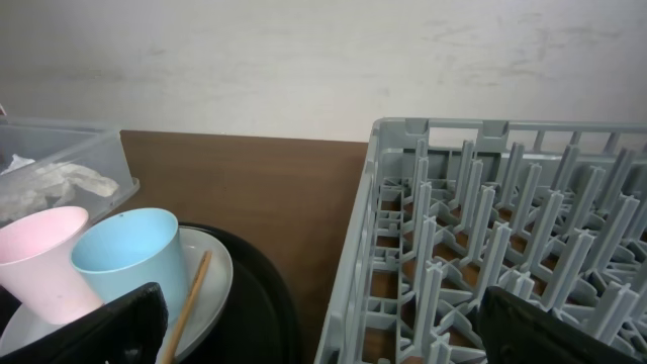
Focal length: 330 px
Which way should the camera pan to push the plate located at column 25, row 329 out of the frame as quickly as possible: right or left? right
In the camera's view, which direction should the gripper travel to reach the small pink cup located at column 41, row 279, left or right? left
